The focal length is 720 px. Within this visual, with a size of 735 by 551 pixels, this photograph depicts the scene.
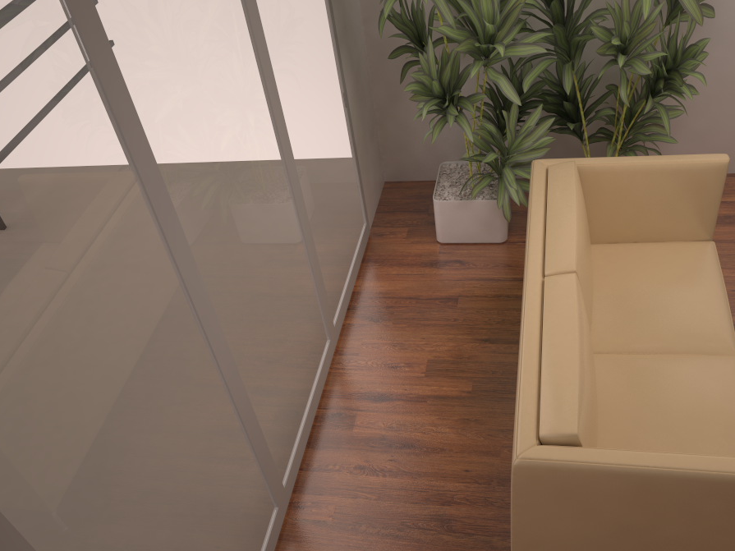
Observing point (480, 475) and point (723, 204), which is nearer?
point (480, 475)

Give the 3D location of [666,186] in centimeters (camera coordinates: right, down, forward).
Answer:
(137, -40, 343)

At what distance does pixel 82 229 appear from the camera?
174 centimetres

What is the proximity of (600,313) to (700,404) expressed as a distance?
0.63 m

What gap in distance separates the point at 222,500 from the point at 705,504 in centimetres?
159

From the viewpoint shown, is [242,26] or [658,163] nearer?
[242,26]

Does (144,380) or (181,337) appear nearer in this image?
(144,380)

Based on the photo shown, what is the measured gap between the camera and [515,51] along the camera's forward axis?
348 centimetres

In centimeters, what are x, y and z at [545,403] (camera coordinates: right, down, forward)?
(59, 42, 237)

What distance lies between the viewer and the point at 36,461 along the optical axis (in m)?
1.55

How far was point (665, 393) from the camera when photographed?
111 inches

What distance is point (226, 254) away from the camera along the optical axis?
8.32 ft

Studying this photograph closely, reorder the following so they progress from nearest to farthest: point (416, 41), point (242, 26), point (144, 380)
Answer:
point (144, 380) < point (242, 26) < point (416, 41)

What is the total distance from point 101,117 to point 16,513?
960mm

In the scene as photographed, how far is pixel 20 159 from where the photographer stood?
154 cm

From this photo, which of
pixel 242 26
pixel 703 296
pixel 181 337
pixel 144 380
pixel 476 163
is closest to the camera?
pixel 144 380

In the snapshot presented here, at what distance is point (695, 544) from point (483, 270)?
6.99 ft

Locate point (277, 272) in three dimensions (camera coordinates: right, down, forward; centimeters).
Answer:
(-38, -1, 302)

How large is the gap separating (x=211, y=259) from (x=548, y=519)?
1438 millimetres

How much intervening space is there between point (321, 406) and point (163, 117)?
1861 mm

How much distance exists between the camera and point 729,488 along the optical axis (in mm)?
2128

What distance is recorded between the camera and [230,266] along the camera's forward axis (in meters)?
2.57

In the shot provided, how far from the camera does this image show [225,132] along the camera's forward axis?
254 cm
